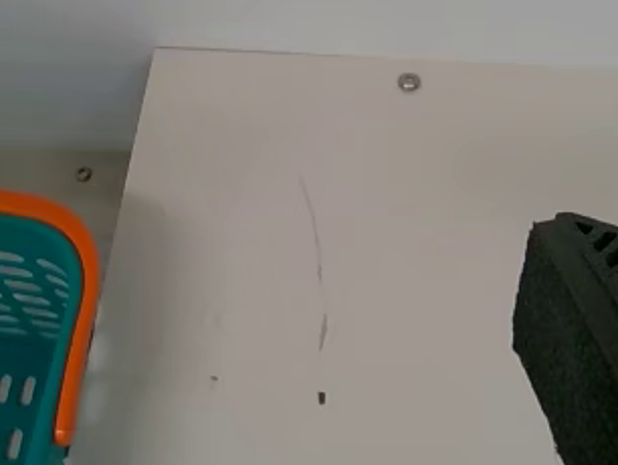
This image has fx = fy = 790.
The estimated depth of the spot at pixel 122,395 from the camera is 424 millimeters.
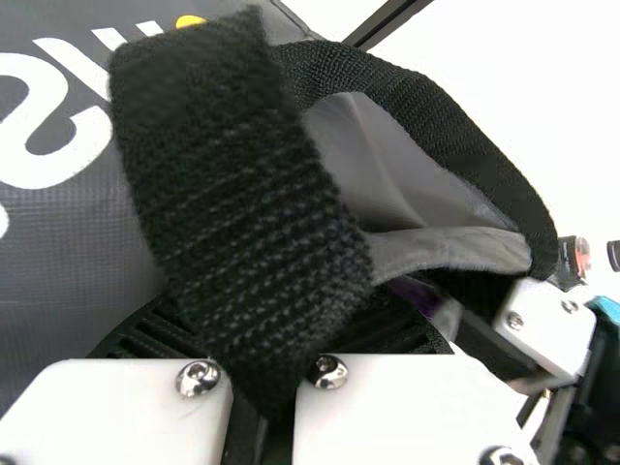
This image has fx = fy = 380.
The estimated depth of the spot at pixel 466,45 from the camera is 444 millimeters.
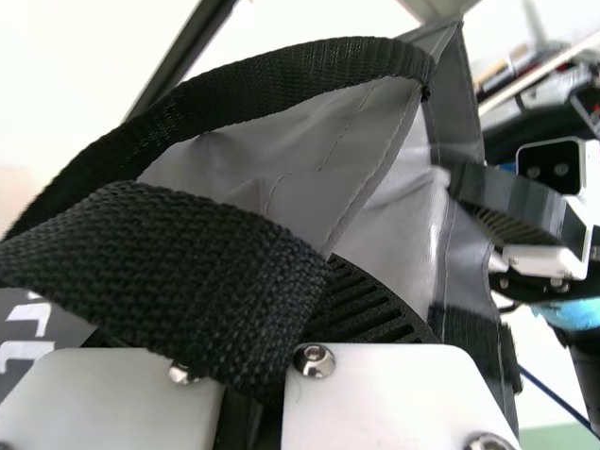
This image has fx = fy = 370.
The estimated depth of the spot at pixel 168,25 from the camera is 391 millimeters.
